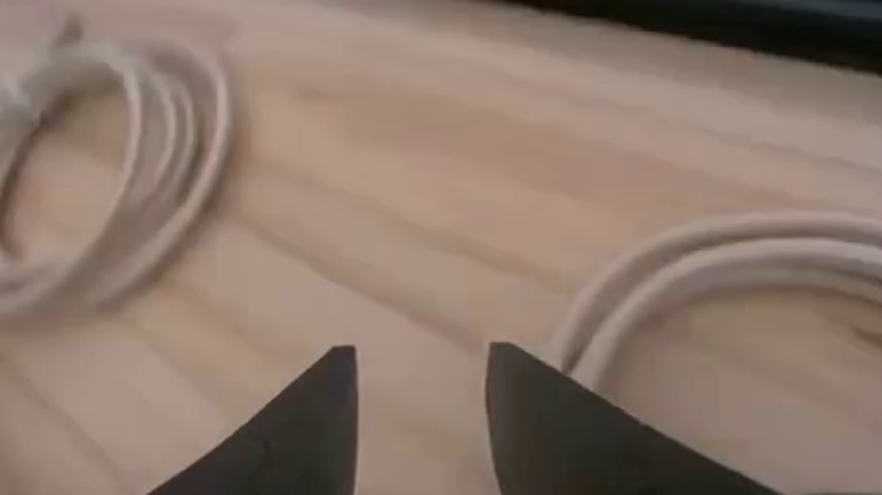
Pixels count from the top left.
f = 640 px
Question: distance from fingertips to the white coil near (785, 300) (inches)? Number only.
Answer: 4.8

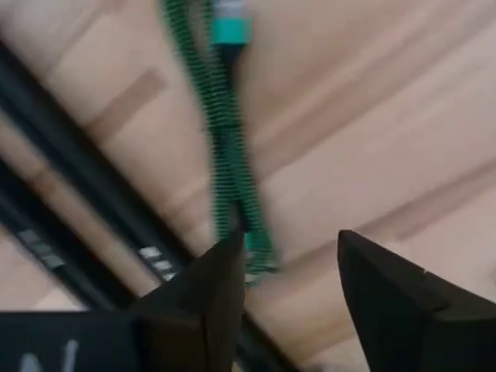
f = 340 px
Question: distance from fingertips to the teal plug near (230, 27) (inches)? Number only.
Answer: 3.7

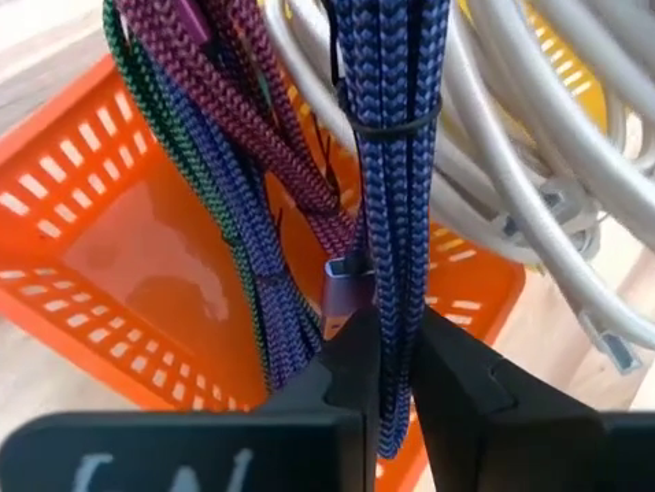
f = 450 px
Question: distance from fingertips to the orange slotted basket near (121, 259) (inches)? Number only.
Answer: 4.4

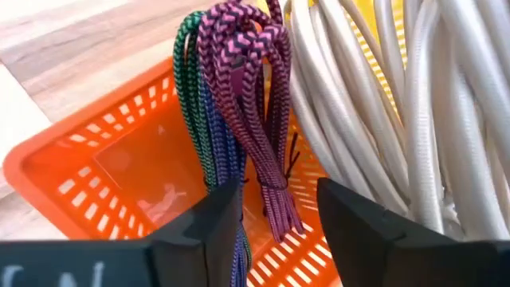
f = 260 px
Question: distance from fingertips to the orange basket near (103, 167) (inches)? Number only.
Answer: 3.7

